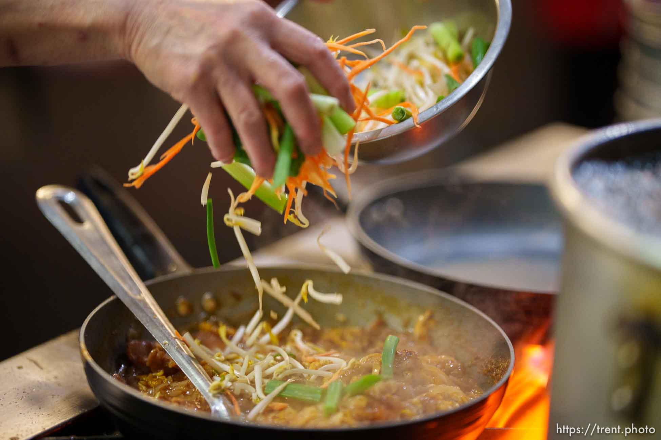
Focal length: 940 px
Which object lies further away from the lens, the frying pan near 466,241 or the shredded carrot near 383,54?
Answer:
The frying pan, I'd say.
Along whichever side is longest, how long is the green onion piece near 211,235?
Answer:
4.2 cm, roughly.
How far into the scene is the green onion piece near 211,235, counting from the camera?
Answer:
Maybe 56.0 cm.
For this image, determine the depth of the metal spoon.
Answer:
55.5 cm or so.
width of the shredded carrot near 383,54?
Answer:
Around 0.3 cm, I'd say.
